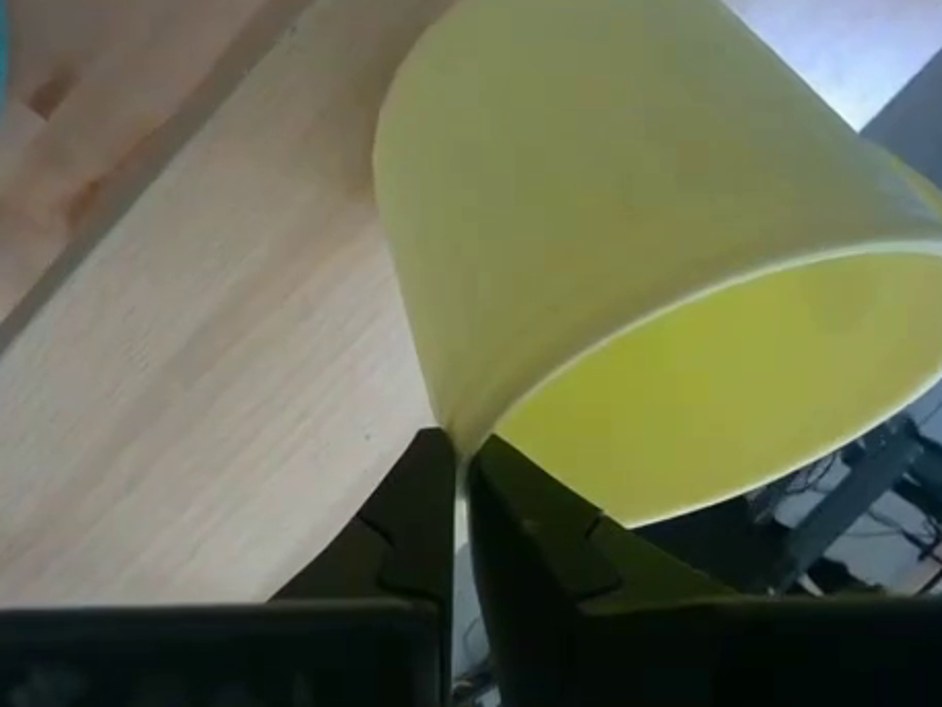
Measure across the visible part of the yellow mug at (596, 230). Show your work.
Real size ~ 11.8 cm
Endpoints: (405, 63), (839, 443)
Size in pixels = sqrt((839 - 405)**2 + (443 - 63)**2) = 577 px
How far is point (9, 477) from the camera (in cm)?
16.0
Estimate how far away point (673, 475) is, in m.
0.15
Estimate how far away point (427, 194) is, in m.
0.12
